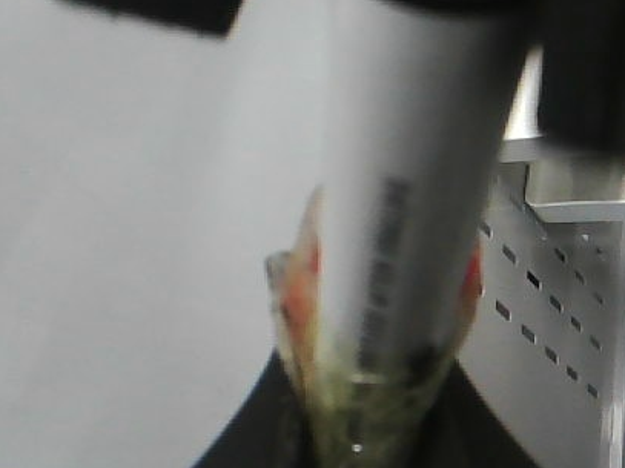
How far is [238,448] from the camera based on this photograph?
84 mm

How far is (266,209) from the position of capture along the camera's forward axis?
0.991 ft

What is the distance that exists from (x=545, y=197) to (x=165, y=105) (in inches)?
13.30

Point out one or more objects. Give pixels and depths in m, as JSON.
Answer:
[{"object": "white marker", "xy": [410, 227], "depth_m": 0.064}]

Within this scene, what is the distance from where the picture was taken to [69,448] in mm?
230

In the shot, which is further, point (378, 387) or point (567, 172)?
point (567, 172)

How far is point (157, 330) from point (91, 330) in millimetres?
25

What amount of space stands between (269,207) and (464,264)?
23.2 cm

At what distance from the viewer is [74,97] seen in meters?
0.236

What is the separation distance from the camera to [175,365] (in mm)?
261

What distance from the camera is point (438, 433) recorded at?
89 millimetres

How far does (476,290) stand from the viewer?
8.7cm

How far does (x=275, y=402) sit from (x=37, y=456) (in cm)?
15.3

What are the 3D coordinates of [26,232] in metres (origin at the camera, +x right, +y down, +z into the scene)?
(-0.080, -0.001, 0.222)

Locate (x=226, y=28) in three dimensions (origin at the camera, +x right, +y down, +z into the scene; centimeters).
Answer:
(-1.0, -2.5, 9.1)

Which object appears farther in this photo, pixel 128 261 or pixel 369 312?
pixel 128 261

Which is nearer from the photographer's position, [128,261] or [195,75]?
[128,261]

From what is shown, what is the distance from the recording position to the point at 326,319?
8.1 cm
